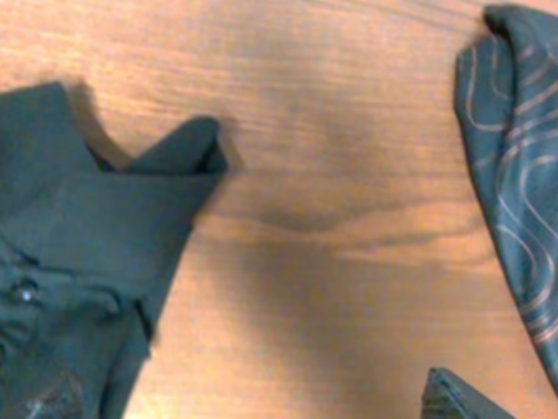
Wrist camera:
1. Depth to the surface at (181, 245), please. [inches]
12.5 inches
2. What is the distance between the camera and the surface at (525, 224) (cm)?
35.6 centimeters
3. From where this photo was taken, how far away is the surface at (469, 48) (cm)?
41.2 centimeters
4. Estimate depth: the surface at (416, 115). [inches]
15.4 inches
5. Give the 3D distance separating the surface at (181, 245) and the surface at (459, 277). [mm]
183 millimeters
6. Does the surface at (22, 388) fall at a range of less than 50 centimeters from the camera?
Yes
